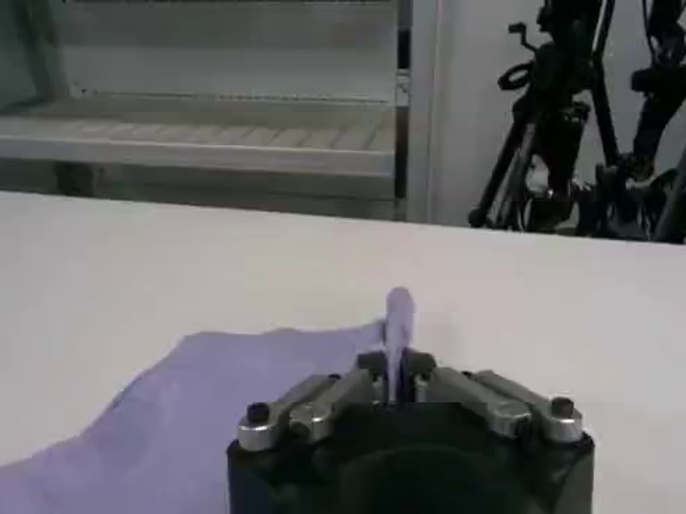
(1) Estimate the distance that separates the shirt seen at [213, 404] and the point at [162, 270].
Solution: It's about 0.138 meters.
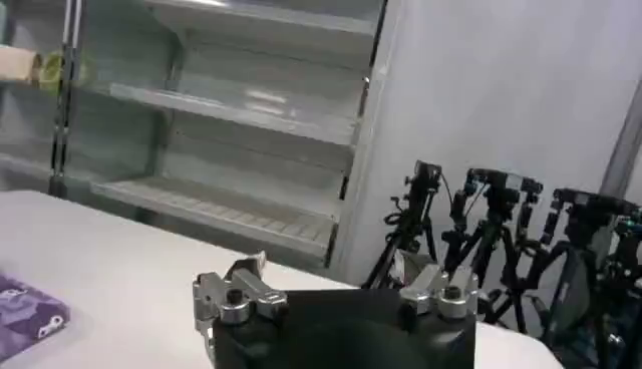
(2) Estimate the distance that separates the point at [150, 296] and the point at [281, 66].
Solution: It's about 1.171 meters.
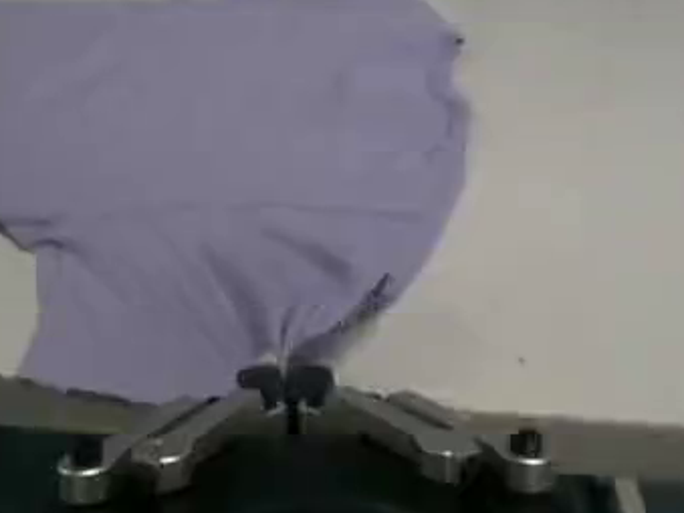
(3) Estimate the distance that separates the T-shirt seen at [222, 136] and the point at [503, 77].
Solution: It's about 0.207 meters.
